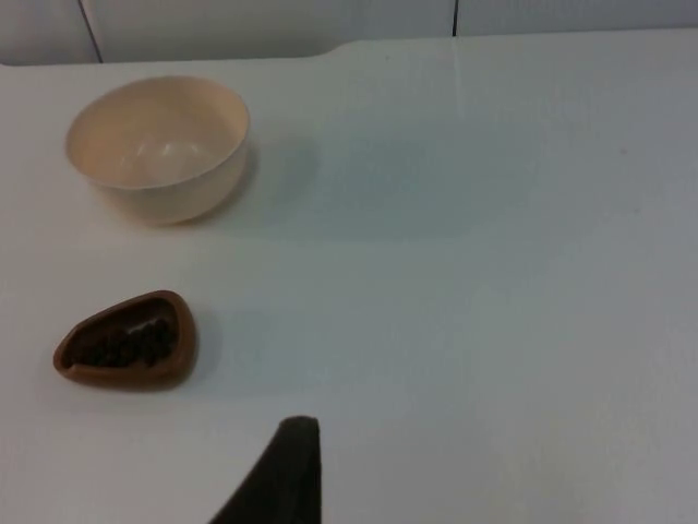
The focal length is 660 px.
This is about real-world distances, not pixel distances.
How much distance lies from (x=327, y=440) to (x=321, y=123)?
1.100 feet

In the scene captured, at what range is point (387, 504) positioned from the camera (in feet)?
1.303

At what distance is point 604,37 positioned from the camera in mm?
714

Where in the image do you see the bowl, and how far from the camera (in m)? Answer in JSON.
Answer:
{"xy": [159, 147], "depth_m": 0.603}

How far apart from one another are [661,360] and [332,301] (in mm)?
231

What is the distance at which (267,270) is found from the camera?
1.718ft

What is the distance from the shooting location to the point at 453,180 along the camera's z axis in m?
0.581

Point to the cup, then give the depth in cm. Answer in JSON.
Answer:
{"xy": [124, 343], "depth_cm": 47.3}

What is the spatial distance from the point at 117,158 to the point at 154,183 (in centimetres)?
3.7

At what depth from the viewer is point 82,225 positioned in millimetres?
568

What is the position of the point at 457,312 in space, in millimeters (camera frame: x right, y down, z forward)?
(80, 23, 487)

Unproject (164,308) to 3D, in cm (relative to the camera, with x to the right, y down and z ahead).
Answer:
(-13.3, 2.0, 48.2)

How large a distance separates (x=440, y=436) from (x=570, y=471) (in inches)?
3.15

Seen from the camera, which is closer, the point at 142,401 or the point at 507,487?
the point at 507,487

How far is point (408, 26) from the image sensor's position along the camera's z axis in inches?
28.52

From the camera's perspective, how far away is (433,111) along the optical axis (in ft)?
2.120

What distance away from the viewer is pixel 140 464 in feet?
1.388

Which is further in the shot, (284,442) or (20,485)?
(20,485)

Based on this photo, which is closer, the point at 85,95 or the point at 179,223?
the point at 179,223
